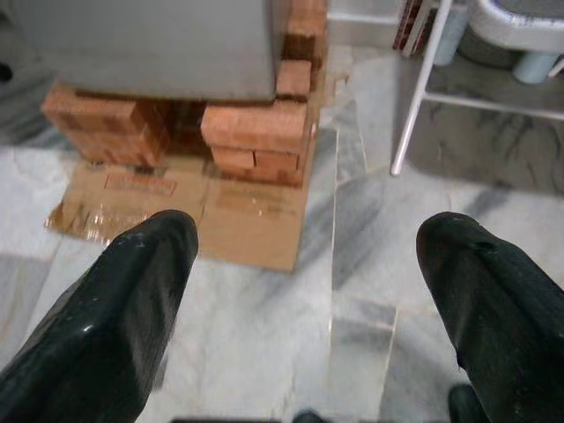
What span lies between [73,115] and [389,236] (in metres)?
0.723

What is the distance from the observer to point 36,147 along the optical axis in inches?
37.50

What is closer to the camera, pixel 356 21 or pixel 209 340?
pixel 209 340

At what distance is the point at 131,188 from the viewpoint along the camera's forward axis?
872mm

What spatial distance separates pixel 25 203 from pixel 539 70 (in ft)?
4.439

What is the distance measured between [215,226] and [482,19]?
0.622 metres

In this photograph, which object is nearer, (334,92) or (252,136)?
(252,136)

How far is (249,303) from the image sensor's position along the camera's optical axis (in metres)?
0.747

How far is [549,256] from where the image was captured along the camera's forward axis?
0.789m

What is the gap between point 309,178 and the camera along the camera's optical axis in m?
0.866

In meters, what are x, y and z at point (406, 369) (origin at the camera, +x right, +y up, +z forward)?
(0.232, -0.303, 0.684)

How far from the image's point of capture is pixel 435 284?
93mm

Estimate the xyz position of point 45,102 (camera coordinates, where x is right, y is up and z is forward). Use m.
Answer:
(-0.503, 0.227, 0.756)

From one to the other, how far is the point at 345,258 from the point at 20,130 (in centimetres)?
93.1

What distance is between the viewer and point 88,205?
0.856 metres

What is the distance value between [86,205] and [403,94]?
33.55 inches

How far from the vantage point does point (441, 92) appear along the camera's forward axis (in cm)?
97.2

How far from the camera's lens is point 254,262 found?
30.89 inches

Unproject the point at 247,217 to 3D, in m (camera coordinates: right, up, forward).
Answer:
(-0.086, -0.015, 0.830)
